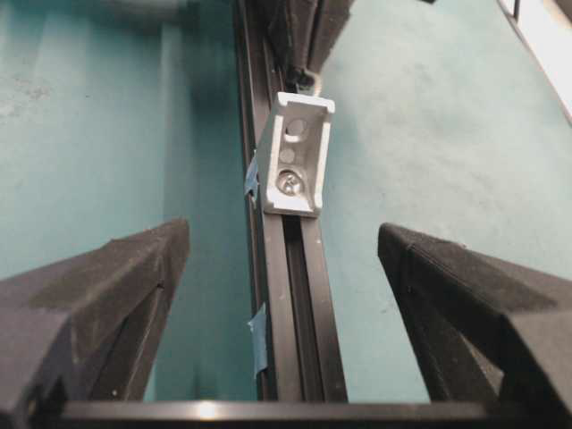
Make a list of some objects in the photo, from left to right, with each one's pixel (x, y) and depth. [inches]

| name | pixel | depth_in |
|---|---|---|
| blue tape piece | [251, 185] | 7.8 |
| blue tape piece | [257, 324] | 6.6 |
| metal screw | [290, 183] | 7.4 |
| silver metal bracket | [291, 149] | 7.6 |

